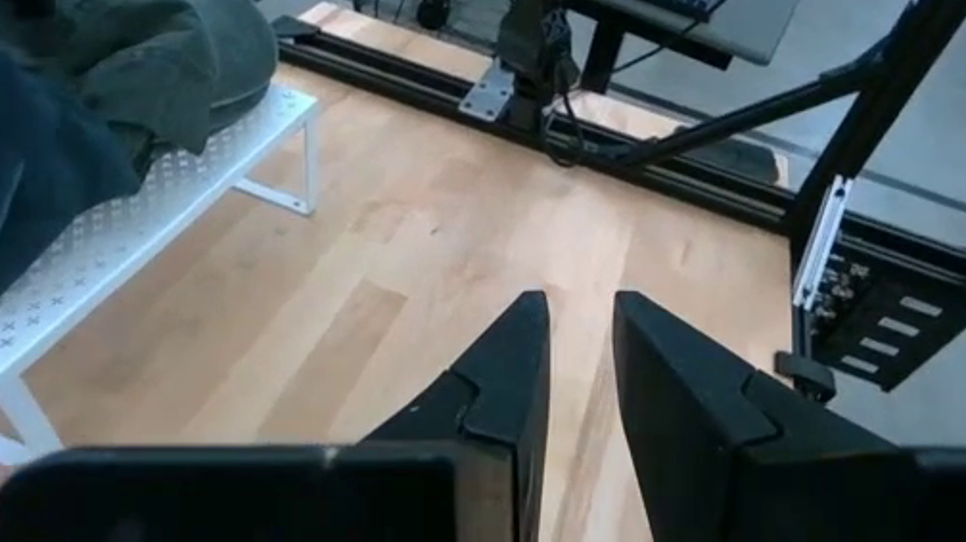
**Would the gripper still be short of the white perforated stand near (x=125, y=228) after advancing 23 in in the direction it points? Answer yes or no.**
no

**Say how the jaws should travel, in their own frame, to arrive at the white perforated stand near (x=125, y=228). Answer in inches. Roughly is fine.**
Measured from the fingertips in the tool frame, the white perforated stand near (x=125, y=228) lies 11 in to the left, 4 in down and 11 in forward.

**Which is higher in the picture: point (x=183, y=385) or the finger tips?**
In the picture, the finger tips appear higher than point (x=183, y=385).

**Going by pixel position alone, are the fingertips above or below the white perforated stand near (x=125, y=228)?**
In the image, the fingertips are below the white perforated stand near (x=125, y=228).

